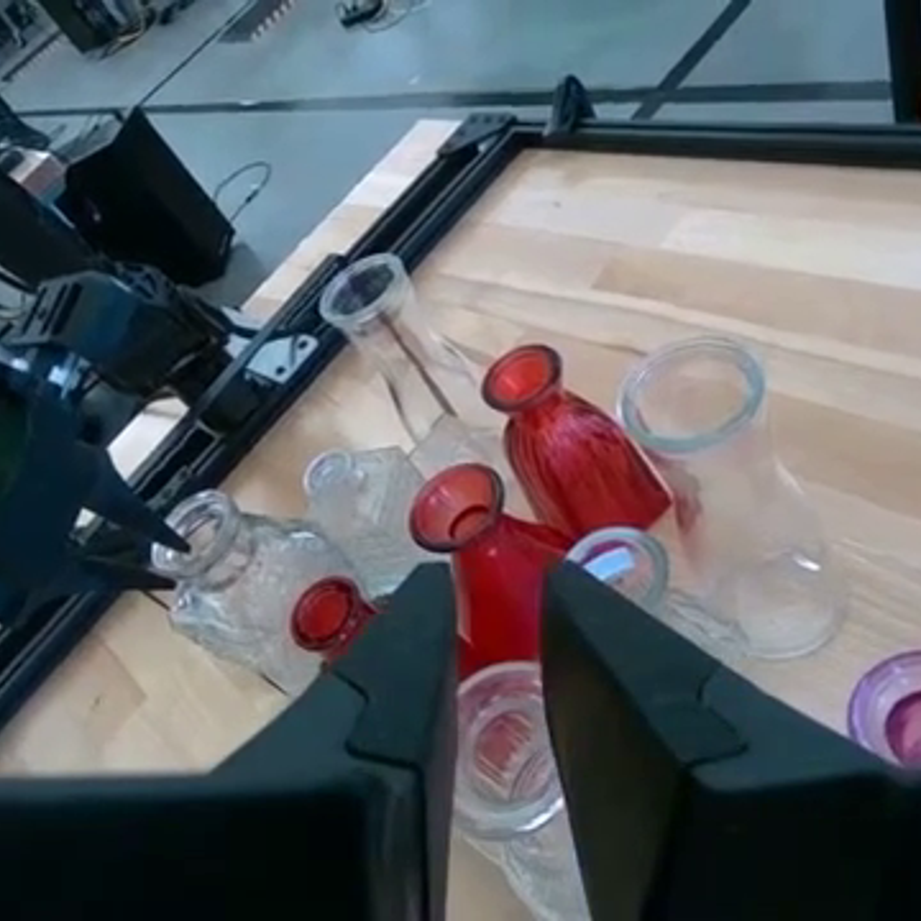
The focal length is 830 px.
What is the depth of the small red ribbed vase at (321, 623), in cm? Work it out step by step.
Physical size ≈ 2.9 cm
Opposite edges: (300, 645), (356, 589)
Size in pixels = √((356 - 300)² + (645 - 589)²) = 79 px
Distance = focal length · physical size / size in pixels = 830 · 2.9 / 79 = 30.5 cm
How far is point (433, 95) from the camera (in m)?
3.093
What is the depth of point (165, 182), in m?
2.777
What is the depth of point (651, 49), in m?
2.543
